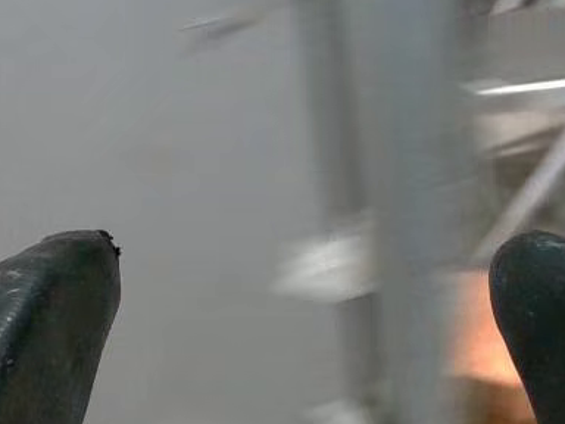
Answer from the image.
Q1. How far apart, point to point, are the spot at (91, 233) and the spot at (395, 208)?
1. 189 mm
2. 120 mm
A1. 1

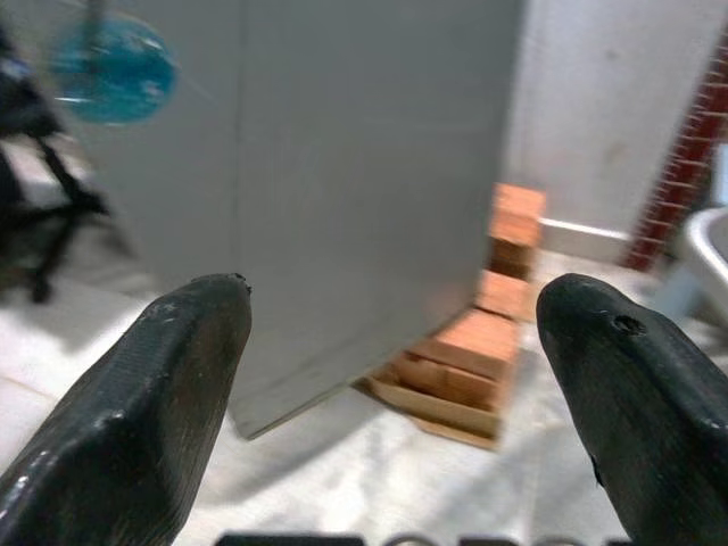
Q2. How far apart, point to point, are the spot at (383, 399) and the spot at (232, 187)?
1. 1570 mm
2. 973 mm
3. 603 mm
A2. 3

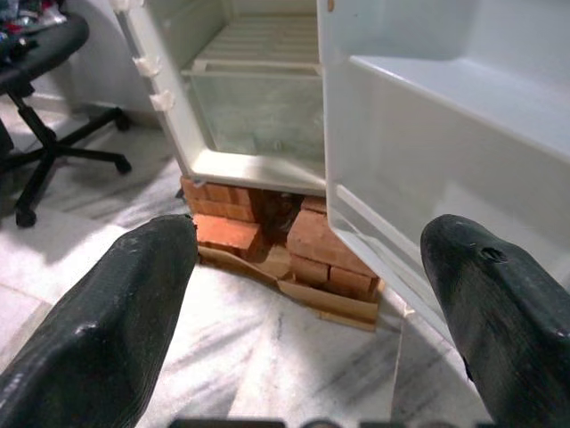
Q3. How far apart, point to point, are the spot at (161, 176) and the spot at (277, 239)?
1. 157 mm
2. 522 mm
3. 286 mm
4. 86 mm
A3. 2

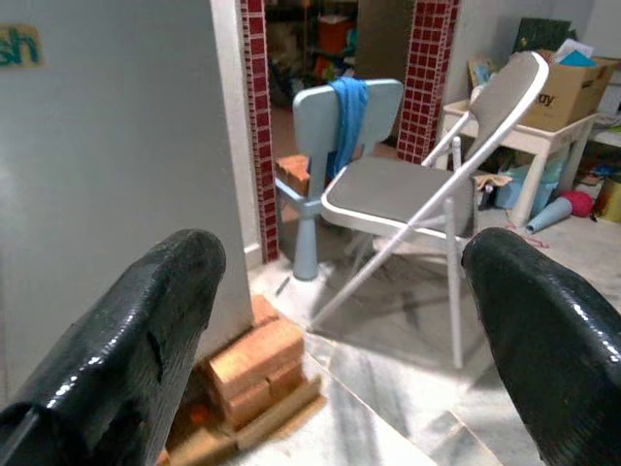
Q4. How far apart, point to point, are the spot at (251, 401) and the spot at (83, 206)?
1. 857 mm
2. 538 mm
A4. 2

